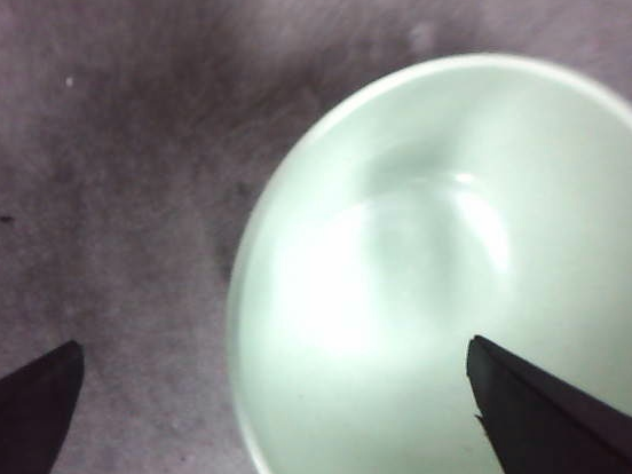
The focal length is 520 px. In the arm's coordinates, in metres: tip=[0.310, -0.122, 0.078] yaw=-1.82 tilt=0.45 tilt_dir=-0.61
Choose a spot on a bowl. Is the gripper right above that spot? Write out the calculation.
Bowl: at (429, 285)
Where the gripper would land: (268, 339)
Offset right in the picture ≈ 0.062 m
Offset up in the picture ≈ 0.014 m
Picture right, in the arm's axes = (cos(yaw), sin(yaw)) = (cos(-1.82), sin(-1.82)) = (-0.247, -0.969)
Picture up, in the arm's axes = (-sin(yaw), cos(yaw)) = (0.969, -0.247)
Move = offset right × picture right + offset up × picture up = 0.062 × (-0.247, -0.969) + 0.014 × (0.969, -0.247) = (-0.002, -0.064) m
Target = tip + move = (0.310, -0.122) + (-0.002, -0.064) = (0.308, -0.186) m
Distance to move = √((-0.002)² + (-0.064)²) = 0.064 m
Lined up (within 0.02 m)? 0.064 ≥ 0.02, so no
